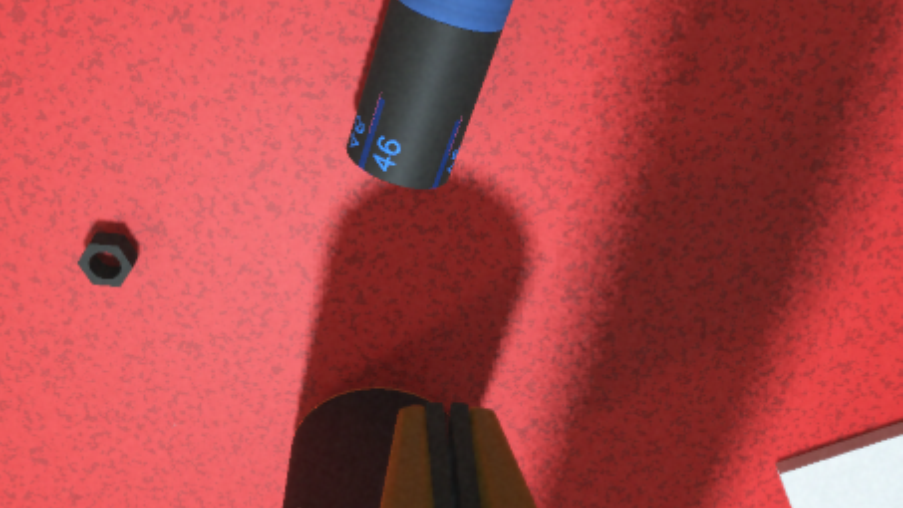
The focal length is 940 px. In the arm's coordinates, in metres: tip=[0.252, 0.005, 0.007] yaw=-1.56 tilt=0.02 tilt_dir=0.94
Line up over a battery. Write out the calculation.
Battery: at (429, 64)
Spot straight below the gripper: (424, 110)
Offset right in the image: about 0.001 m
Offset up in the image: about 0.010 m
Image right, in the arm's axes = (cos(yaw), sin(yaw)) = (cos(-1.56), sin(-1.56)) = (0.011, -1.000)
Image up, in the arm's axes = (-sin(yaw), cos(yaw)) = (1.000, 0.011)
Move = offset right * image right + offset up * image up = 0.001 * (0.011, -1.000) + 0.010 * (1.000, 0.011) = (0.010, -0.001) m
New position = tip + move = (0.252, 0.005) + (0.010, -0.001) = (0.262, 0.004) m
Length of the move = sqrt(0.010^2 + (-0.001)^2) = 0.010 m
Already lined up (within 0.02 m)? 0.010 < 0.02, so yes
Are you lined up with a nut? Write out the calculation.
Nut: at (102, 269)
Spot straight below the gripper: (424, 110)
Offset right in the image: about -0.084 m
Offset up in the image: about -0.059 m
Image right, in the arm's axes = (cos(yaw), sin(yaw)) = (cos(-1.56), sin(-1.56)) = (0.011, -1.000)
Image up, in the arm's axes = (-sin(yaw), cos(yaw)) = (1.000, 0.011)
Move = offset right * image right + offset up * image up = -0.084 * (0.011, -1.000) + (-0.059) * (1.000, 0.011) = (-0.060, 0.083) m
New position = tip + move = (0.252, 0.005) + (-0.060, 0.083) = (0.192, 0.088) m
Length of the move = sqrt((-0.060)^2 + 0.083^2) = 0.102 m
Lined up (within 0.02 m)? 0.102 >= 0.02, so no
